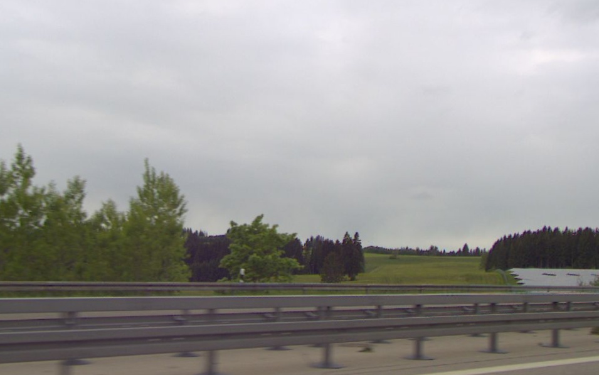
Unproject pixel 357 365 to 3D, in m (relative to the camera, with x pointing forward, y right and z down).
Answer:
(9.02, 0.83, 2.47)

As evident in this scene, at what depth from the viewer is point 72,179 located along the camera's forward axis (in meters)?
27.5

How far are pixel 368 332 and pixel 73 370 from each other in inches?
168

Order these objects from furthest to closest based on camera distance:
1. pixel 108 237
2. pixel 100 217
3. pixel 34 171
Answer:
pixel 100 217 > pixel 108 237 > pixel 34 171

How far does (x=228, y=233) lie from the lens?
38.7 m

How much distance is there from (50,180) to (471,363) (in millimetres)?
21504

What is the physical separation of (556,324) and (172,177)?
70.9 ft

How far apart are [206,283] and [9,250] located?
994 centimetres

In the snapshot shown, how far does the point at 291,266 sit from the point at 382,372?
102 ft

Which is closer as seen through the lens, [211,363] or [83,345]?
[83,345]

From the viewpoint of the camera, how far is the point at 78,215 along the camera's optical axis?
87.6 feet

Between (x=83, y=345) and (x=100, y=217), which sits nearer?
(x=83, y=345)

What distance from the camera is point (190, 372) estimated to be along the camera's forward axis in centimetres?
753

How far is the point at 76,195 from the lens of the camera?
27.3 metres

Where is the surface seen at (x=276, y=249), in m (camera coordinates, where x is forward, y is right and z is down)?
(40.19, -1.54, 3.83)

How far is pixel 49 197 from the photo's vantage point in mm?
26303

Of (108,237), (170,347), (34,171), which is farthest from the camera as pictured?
(108,237)

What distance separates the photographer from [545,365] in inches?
391

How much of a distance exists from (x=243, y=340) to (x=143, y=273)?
72.8 ft

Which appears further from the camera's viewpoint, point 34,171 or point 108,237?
point 108,237

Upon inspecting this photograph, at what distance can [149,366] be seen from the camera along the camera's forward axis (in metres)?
8.44

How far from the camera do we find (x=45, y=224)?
2616 cm

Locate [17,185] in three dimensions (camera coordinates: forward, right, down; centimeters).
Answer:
(2672, -1282, -21)
